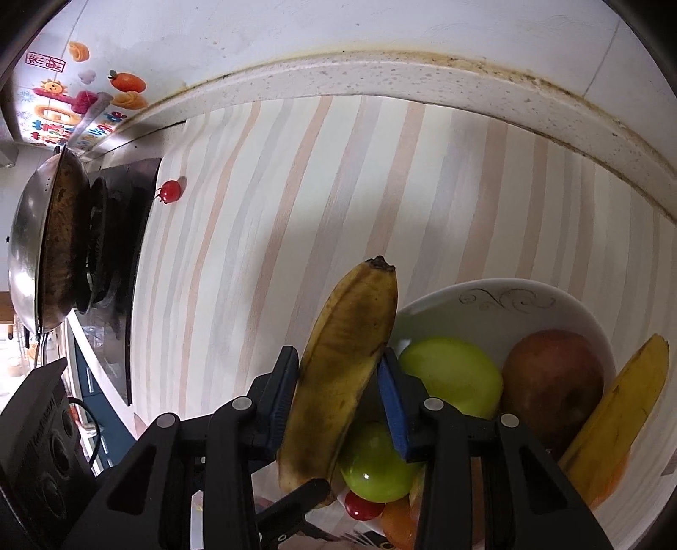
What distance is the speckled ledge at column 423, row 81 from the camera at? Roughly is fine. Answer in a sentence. The speckled ledge at column 423, row 81 sits 132 millimeters from the camera.
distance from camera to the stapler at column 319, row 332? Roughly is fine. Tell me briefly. This photo doesn't show any stapler.
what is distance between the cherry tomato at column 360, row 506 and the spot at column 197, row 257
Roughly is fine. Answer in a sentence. distance from the cherry tomato at column 360, row 506 to the spot at column 197, row 257 is roughly 254 millimeters
